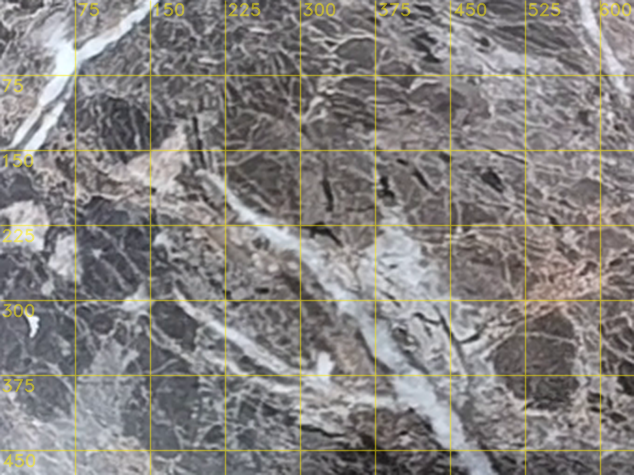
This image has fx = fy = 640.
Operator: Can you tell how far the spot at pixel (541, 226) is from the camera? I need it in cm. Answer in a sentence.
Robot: Its depth is about 11.5 centimetres.
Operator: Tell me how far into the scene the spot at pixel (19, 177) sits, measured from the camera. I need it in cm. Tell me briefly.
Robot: Depth: 13.7 centimetres.
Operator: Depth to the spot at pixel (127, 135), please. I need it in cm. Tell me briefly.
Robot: Roughly 13.5 centimetres from the viewpoint.
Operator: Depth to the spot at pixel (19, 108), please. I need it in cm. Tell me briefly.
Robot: Somewhere near 14.2 centimetres.
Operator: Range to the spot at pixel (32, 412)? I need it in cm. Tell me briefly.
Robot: 12.1 centimetres from the camera.
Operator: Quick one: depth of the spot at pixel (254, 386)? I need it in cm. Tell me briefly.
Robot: Roughly 11.6 centimetres.
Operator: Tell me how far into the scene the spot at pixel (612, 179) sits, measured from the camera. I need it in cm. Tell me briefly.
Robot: Somewhere near 11.5 centimetres.
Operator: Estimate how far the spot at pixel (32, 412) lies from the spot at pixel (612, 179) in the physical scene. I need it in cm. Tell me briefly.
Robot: Around 12.6 centimetres.
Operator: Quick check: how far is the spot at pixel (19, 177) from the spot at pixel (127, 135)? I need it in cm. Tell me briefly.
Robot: Around 2.9 centimetres, point to point.
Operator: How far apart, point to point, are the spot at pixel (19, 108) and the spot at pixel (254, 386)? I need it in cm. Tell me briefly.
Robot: Looks like 8.8 centimetres.
